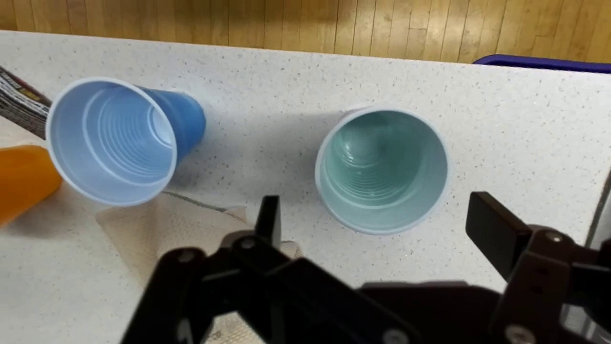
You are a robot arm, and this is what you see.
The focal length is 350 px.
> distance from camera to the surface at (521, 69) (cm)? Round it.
about 33 centimeters
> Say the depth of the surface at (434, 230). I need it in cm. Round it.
about 39 centimeters
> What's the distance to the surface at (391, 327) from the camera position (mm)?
about 72 millimeters
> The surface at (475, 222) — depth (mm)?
about 152 millimeters
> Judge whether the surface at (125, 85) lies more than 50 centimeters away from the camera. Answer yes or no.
no
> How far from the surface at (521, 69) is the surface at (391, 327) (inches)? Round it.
about 14 inches
